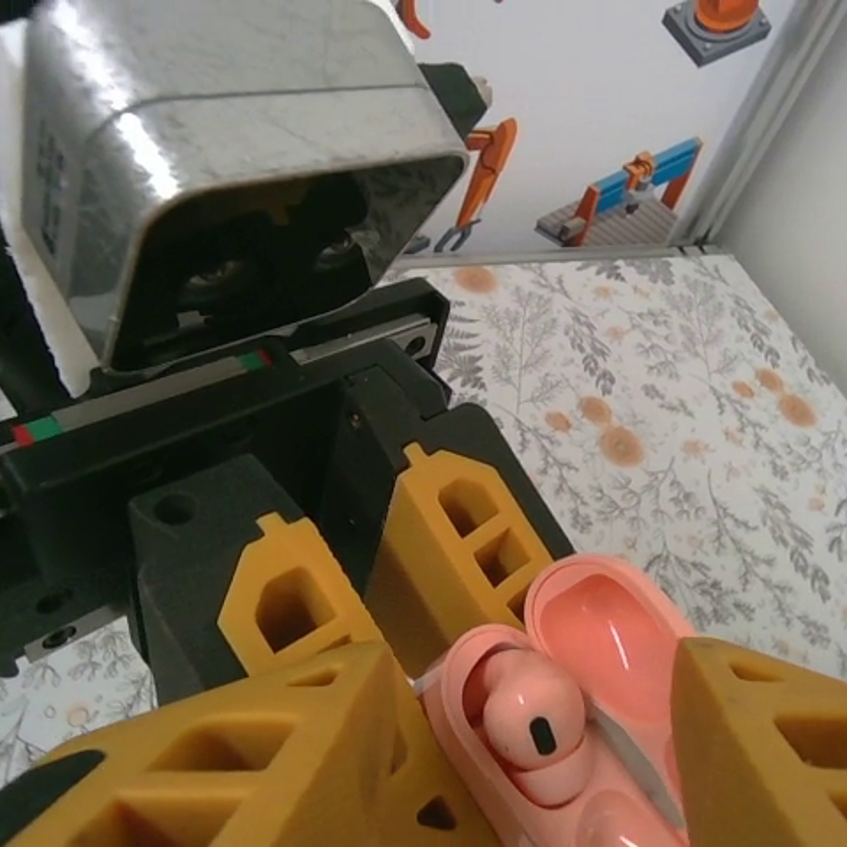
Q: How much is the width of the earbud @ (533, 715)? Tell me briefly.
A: The real width of the earbud @ (533, 715) is roughly 15 millimetres.
